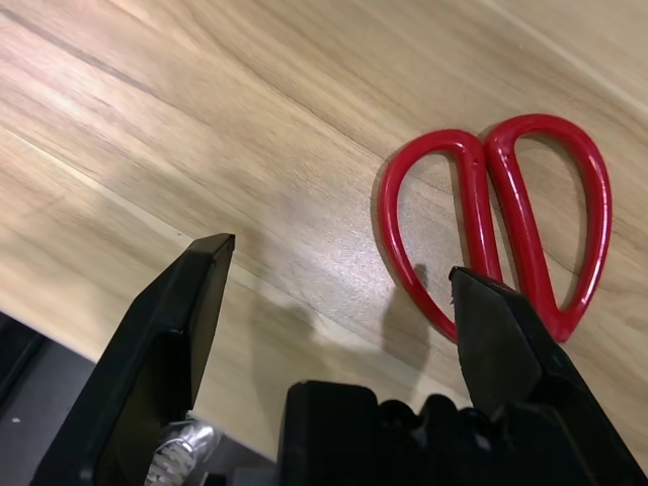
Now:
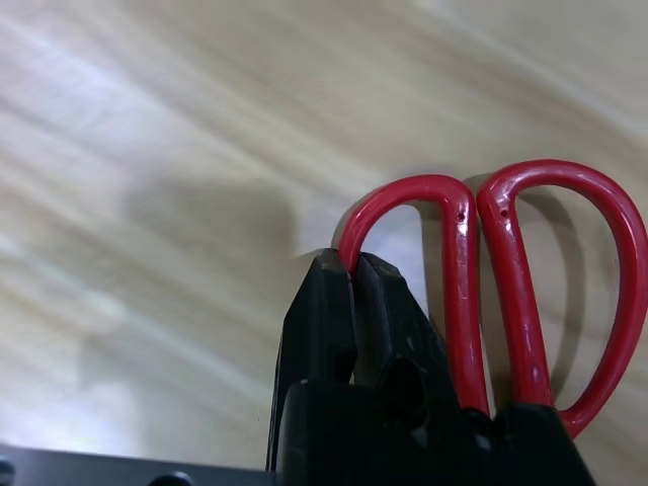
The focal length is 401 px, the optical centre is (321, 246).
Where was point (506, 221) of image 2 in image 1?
moved
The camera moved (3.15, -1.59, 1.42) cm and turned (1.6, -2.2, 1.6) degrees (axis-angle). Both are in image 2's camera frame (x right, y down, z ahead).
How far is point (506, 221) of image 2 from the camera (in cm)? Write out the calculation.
In image 1: it moved, so can't triangulate
Estimated depth ≈ 12.4 cm
